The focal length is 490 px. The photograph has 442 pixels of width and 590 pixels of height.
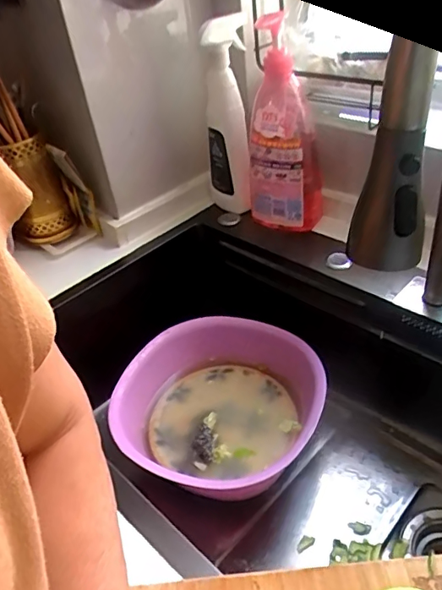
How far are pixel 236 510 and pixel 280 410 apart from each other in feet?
0.452

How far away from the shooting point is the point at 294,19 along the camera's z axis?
64.2cm

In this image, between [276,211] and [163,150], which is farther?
[163,150]

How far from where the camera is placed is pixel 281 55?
56.1cm

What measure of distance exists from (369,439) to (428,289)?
0.231 metres

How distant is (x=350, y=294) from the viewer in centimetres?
60.1

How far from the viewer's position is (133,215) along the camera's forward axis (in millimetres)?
878

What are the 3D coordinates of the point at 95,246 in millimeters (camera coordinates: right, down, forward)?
(-191, -74, 745)

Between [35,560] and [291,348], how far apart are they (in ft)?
1.569

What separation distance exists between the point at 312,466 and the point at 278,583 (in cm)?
30.8

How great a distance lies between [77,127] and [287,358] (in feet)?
1.377

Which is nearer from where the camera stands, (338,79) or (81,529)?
(81,529)

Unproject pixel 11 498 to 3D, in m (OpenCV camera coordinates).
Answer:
(-0.092, 0.089, 0.214)

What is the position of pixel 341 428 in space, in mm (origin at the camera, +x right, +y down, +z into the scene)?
(163, 181, 665)

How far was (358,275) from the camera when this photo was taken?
23.42 inches

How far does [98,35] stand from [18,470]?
81.6 centimetres

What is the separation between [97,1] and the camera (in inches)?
32.05

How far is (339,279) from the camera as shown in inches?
23.89

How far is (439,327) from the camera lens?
531mm

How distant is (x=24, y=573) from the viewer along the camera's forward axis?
220 millimetres

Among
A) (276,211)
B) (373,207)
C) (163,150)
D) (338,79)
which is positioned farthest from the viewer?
(163,150)

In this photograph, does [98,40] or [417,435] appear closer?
[417,435]

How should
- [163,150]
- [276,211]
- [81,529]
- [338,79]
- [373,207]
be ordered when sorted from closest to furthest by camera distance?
[81,529] → [373,207] → [338,79] → [276,211] → [163,150]
